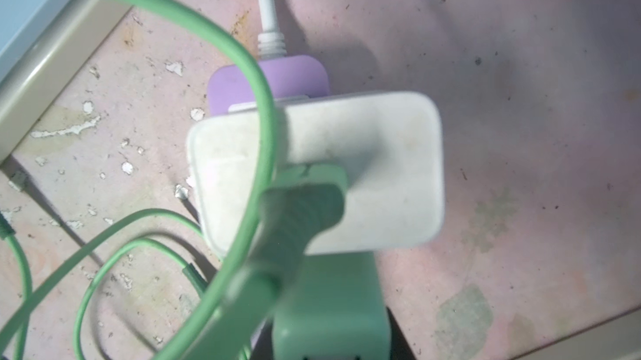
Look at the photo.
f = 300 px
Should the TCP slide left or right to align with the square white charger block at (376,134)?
right
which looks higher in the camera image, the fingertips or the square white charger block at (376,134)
the square white charger block at (376,134)
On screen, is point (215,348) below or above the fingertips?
below
